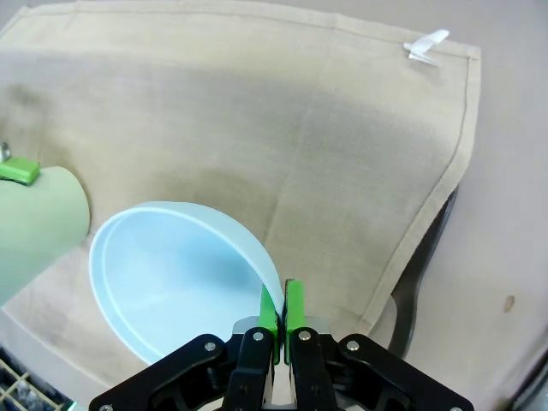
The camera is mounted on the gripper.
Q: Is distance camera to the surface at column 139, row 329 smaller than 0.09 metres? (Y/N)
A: N
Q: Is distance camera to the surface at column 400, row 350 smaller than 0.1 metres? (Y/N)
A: N
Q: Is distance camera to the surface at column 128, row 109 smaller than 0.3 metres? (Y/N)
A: Y
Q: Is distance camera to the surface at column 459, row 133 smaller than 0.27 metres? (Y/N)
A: Y
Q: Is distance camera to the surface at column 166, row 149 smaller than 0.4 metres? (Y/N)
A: Y
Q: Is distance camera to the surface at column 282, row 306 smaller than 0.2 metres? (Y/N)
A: Y
